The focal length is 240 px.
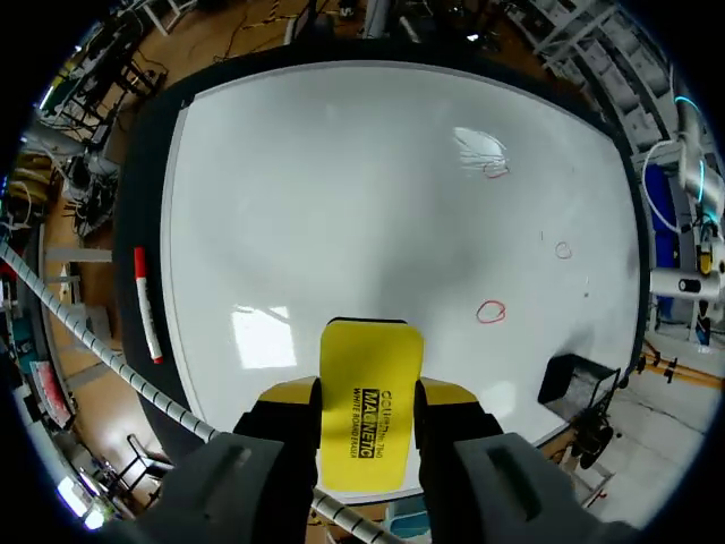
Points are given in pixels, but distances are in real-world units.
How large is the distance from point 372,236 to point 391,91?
7.07 inches

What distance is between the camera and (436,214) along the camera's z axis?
22.3 cm

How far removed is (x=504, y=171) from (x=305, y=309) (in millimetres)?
270

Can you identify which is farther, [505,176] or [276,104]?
[505,176]

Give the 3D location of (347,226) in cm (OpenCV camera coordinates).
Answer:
(-1.9, -4.7, 21.5)

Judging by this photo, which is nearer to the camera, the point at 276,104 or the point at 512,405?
the point at 276,104

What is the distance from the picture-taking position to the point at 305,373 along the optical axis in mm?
215

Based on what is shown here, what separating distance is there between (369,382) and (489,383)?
0.214 meters

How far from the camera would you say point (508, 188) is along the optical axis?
9.08 inches

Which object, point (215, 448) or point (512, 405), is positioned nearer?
point (215, 448)

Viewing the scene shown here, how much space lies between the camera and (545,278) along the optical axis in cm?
24.0

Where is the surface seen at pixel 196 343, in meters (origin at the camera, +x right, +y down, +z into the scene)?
(-0.186, 0.072, 0.203)

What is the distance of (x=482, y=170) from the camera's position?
8.93 inches

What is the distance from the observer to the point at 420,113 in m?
0.218

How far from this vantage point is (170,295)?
0.198 m

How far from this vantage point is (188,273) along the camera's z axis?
0.656 ft

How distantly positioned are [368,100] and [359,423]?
0.949 ft

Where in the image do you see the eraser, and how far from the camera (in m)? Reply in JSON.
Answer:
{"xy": [368, 397], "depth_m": 0.098}
